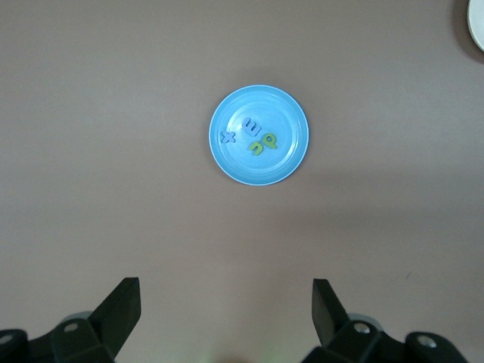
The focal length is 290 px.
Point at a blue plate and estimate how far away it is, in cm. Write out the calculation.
Location: (259, 130)
Opposite edges: (258, 85), (258, 185)
Size in pixels = 185 - 85 = 100 px
True size ≈ 20.0 cm
Depth = focal length × true size / size in pixels = 290 × 20.0 / 100 = 58.0 cm
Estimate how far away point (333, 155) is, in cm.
61.2
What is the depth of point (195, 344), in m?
0.69
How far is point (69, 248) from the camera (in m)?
0.67
